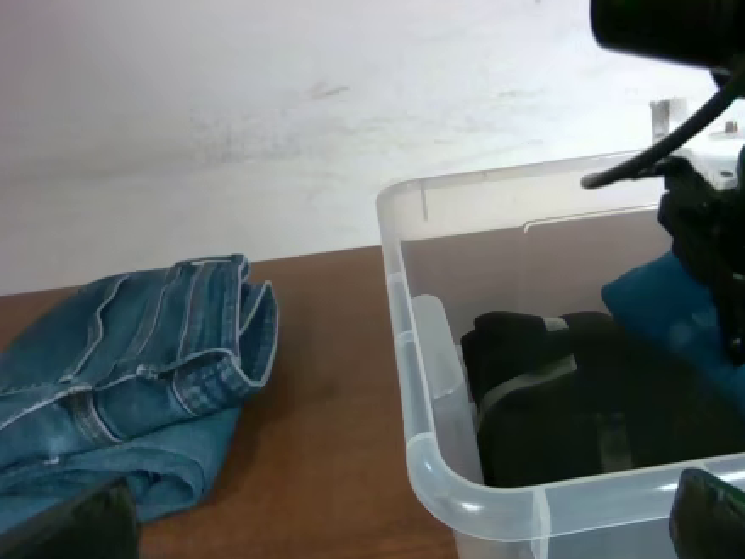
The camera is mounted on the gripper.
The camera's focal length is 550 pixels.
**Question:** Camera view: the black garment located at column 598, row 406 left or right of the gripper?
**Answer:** Right.

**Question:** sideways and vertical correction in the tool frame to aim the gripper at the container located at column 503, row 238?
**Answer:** 6.5 cm right, 5.4 cm down.

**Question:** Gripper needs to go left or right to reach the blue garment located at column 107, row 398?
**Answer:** Left.

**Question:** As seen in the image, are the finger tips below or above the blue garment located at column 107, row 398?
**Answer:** Below.

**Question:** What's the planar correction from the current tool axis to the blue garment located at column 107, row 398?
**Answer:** 17.3 cm left, 11.3 cm down.

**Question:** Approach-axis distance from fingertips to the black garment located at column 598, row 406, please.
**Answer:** Approx. 14.6 cm.

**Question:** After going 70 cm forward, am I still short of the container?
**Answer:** No.

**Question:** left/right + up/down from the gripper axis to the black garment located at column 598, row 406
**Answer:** 9.1 cm right, 8.7 cm down.

